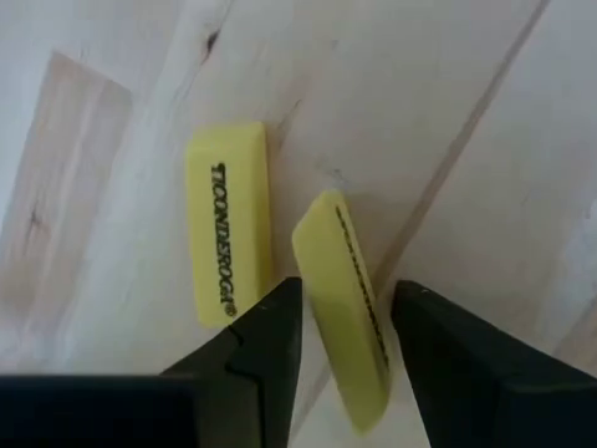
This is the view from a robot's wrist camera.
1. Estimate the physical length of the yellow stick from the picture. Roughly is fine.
Approximately 5 cm
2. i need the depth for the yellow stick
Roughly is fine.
Approximately 9 cm
